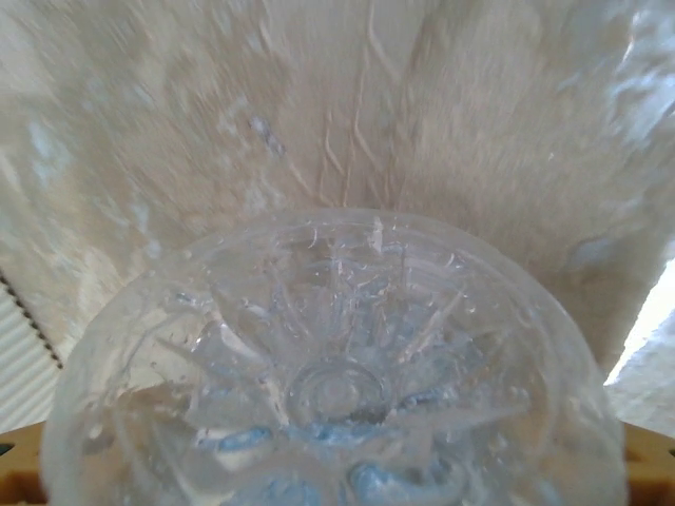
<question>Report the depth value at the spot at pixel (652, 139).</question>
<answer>61 millimeters</answer>
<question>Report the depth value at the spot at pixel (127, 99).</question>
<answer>93 millimeters</answer>
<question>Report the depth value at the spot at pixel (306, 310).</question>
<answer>82 millimeters</answer>
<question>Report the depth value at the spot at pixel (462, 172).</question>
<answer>74 millimeters</answer>
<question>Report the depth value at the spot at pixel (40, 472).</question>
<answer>59 millimeters</answer>
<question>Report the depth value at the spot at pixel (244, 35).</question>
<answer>76 millimeters</answer>
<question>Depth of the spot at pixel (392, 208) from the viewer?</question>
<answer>82 millimeters</answer>
